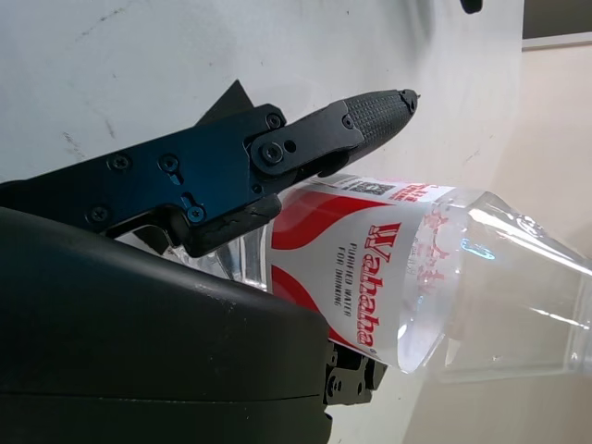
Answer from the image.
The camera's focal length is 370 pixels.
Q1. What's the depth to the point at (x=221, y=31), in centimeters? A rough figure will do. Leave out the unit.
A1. 17

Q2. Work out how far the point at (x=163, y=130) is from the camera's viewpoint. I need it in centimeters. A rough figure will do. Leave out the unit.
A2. 15

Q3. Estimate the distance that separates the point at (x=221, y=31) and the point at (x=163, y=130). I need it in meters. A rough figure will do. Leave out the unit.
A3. 0.06

